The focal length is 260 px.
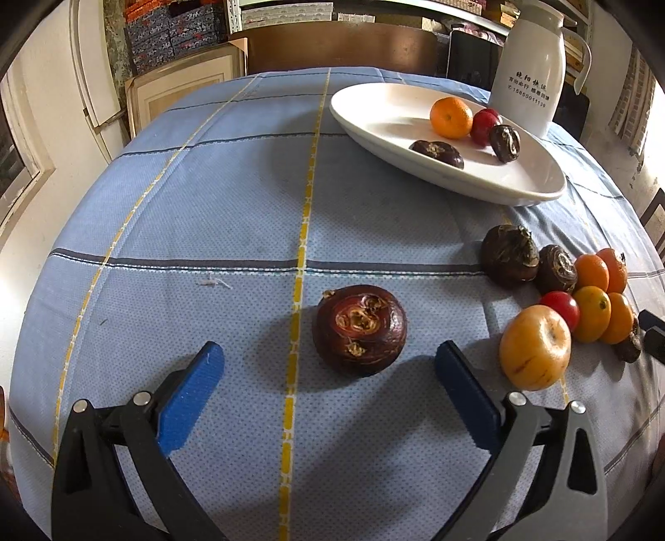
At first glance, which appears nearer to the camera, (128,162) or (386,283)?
(386,283)

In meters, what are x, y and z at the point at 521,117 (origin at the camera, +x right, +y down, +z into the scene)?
(0.351, -0.285, 0.297)

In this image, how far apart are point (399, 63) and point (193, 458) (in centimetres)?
128.5

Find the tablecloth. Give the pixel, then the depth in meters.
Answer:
(208, 199), 0.177 meters

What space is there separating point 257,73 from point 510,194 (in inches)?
45.33

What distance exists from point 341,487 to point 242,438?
0.154 feet

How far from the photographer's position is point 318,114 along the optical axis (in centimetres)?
27.0

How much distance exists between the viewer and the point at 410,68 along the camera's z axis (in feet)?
2.675

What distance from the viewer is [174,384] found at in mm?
73

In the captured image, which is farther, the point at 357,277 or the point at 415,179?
the point at 415,179

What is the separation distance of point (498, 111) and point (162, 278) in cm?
56.4

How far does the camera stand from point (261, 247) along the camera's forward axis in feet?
0.492

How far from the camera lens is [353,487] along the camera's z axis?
77mm

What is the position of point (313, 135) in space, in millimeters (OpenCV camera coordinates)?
(-16, -140, 232)

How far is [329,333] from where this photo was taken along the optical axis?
100 mm

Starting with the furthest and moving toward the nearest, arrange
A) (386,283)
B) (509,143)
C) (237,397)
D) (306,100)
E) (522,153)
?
1. (306,100)
2. (522,153)
3. (509,143)
4. (386,283)
5. (237,397)

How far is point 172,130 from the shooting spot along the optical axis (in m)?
0.269

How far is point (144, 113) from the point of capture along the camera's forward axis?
801mm
